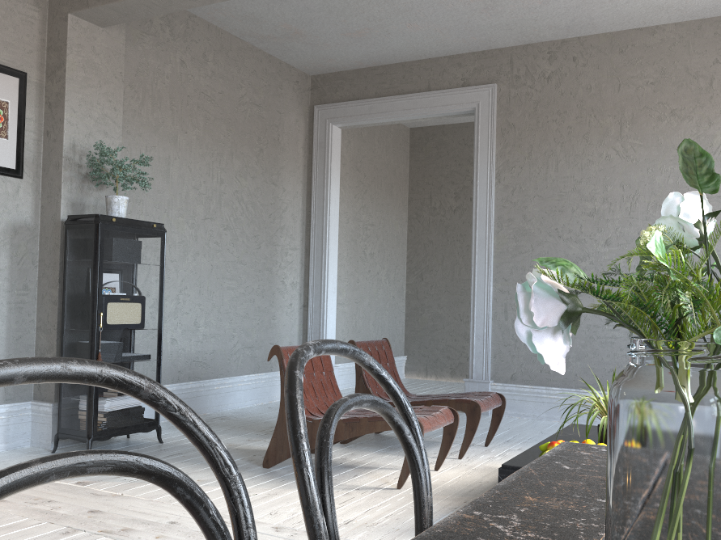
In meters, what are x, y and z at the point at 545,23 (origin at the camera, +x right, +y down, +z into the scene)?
(1.52, -2.02, 5.87)

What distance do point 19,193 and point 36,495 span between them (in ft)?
6.58

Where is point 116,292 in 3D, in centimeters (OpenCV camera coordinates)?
(-151, 14, 449)

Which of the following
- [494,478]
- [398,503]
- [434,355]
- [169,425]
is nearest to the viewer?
[398,503]

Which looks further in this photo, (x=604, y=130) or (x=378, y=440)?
(x=604, y=130)

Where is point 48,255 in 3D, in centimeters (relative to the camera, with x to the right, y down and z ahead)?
(-199, -9, 469)

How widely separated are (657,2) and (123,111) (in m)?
4.06

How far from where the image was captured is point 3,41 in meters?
4.54

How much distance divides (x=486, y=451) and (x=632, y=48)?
3551 millimetres

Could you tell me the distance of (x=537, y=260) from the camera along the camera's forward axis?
66cm

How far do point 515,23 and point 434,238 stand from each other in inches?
147

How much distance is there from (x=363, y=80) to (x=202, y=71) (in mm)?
1737

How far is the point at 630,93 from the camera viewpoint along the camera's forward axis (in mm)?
5865

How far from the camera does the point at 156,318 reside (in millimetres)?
4785

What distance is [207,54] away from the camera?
20.1 ft

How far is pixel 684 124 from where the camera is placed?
564 cm

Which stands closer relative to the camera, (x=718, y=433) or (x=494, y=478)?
(x=718, y=433)

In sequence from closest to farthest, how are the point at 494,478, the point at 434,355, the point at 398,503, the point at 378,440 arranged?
the point at 398,503 < the point at 494,478 < the point at 378,440 < the point at 434,355

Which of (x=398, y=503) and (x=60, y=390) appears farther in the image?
(x=60, y=390)

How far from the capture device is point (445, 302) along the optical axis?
911cm

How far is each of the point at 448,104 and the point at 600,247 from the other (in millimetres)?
1936

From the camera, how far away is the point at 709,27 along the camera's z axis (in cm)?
560

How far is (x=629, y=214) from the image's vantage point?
581cm
